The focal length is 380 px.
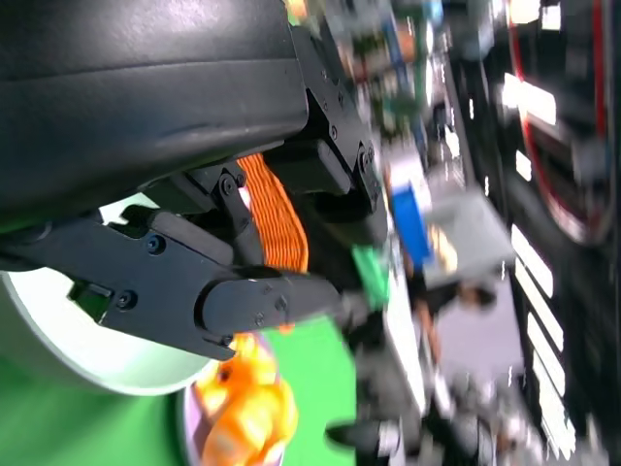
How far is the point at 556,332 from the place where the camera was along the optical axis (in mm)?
5164

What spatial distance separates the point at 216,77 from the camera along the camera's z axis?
6.4cm

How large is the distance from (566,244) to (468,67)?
2.681m

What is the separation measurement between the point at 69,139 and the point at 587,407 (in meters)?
6.570

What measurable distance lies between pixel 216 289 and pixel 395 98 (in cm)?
133.5

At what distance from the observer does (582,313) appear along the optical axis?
487.8 cm

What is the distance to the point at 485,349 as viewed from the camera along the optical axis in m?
4.582

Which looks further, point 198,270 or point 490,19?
point 490,19

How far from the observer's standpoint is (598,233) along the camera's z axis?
14.036ft

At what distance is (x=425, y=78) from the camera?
1.278 meters

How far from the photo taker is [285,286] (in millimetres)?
109

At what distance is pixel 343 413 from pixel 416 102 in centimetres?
99.6

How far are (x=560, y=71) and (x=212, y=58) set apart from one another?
16.939ft

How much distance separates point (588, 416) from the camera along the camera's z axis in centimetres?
499.0

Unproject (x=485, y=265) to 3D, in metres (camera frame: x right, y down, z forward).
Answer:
(0.655, 0.123, 1.481)

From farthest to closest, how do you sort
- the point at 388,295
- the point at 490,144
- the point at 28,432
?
the point at 490,144 → the point at 388,295 → the point at 28,432

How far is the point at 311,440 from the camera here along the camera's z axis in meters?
0.598

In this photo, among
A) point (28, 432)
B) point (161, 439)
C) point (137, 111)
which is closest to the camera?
point (137, 111)

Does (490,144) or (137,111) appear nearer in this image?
(137,111)

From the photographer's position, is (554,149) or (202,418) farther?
(554,149)

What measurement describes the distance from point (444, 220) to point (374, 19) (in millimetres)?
868

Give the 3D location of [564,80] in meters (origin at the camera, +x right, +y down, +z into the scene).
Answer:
(2.689, -1.676, 4.100)

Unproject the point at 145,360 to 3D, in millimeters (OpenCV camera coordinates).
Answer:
(-121, 89, 265)
